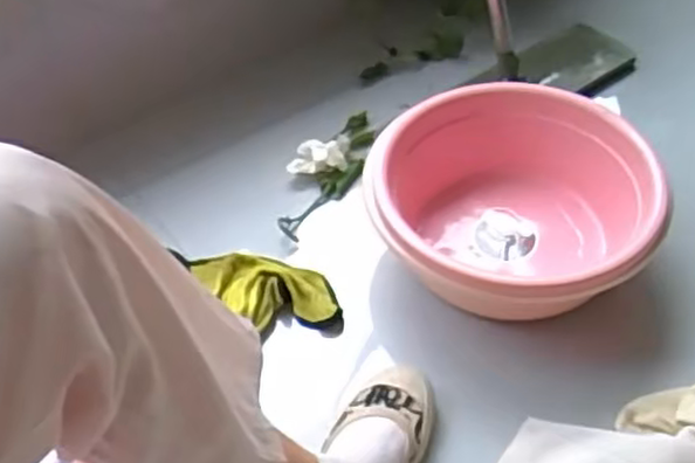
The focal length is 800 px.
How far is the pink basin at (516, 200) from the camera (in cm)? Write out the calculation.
Endpoints: (365, 200), (673, 200)
True span ≈ 35.1 cm
Span in pixels = 673 − 365 = 308 px
Distance from the camera = focal length × true span / span in pixels = 800 × 35.1 / 308 = 91.2 cm
